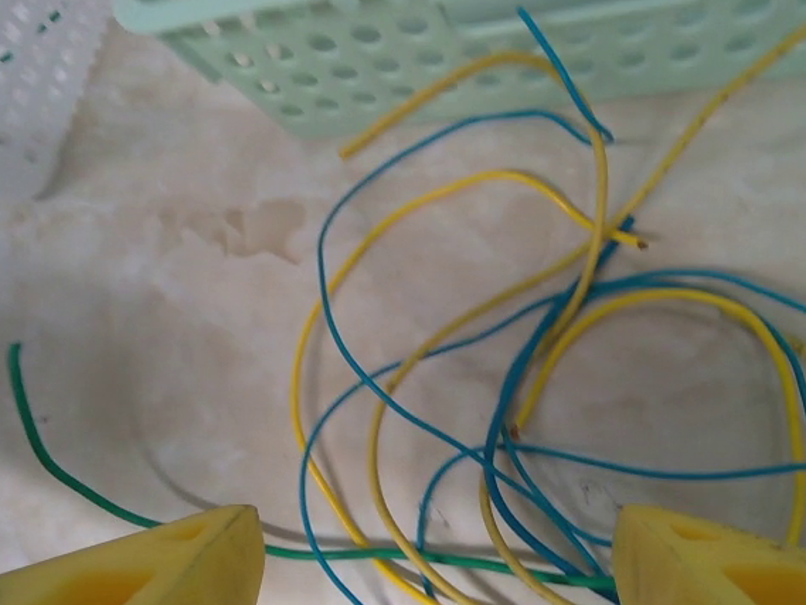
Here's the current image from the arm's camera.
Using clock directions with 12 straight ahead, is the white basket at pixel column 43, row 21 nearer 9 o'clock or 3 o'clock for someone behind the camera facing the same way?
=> 9 o'clock
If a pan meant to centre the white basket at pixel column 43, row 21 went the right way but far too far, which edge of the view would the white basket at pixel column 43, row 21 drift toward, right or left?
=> right
